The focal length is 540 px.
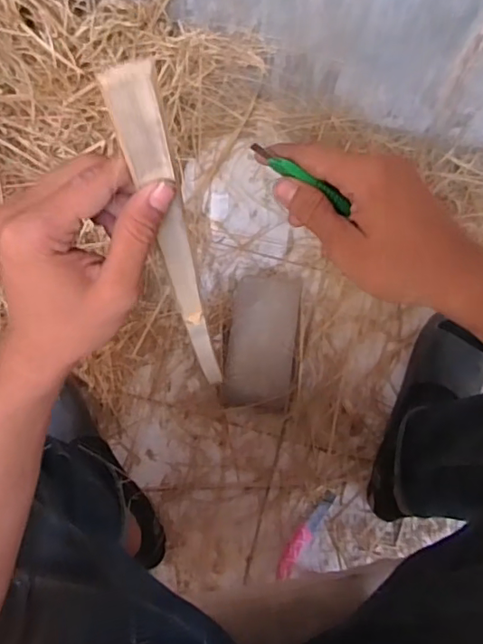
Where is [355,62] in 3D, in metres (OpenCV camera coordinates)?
(0.186, -0.425, 0.885)

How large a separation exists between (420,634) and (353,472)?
394 millimetres

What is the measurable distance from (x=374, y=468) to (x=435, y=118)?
1.995ft

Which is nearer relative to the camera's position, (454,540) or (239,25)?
(454,540)

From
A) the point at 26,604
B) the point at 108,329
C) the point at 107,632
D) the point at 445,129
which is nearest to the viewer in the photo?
the point at 108,329

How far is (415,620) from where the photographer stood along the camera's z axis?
0.474 m

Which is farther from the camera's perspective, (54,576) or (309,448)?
(309,448)

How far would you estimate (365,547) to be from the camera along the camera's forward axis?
84.2 centimetres

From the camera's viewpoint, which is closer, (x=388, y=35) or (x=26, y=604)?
(x=26, y=604)

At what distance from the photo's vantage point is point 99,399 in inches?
35.34

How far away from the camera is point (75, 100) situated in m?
0.813

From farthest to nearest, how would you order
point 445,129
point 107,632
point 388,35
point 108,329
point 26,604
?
point 445,129, point 388,35, point 107,632, point 26,604, point 108,329

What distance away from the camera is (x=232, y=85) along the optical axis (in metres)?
0.983

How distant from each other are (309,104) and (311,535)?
2.461 ft

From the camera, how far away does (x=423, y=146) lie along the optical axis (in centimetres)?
98.6

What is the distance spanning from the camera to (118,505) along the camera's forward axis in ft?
2.228

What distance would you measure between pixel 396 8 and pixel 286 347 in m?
0.517

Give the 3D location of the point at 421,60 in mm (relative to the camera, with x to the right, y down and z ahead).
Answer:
(280, -408, 841)

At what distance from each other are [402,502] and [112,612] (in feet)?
1.425

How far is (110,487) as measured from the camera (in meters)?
0.685

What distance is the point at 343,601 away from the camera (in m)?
0.602

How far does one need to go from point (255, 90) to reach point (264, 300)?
1.370 feet

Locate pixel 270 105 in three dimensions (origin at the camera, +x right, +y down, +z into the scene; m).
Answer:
(0.055, -0.406, 1.013)
